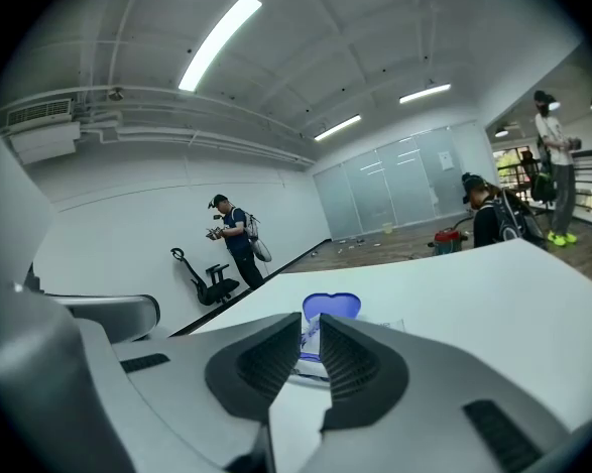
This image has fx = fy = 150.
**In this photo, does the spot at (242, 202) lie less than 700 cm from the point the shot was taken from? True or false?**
True

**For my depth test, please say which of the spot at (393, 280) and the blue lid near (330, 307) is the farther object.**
spot at (393, 280)

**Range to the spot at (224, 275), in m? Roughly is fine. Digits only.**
2.38

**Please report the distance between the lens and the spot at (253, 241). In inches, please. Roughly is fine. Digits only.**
84

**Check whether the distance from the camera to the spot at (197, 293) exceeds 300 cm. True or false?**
False

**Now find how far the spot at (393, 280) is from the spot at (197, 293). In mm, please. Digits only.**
2503

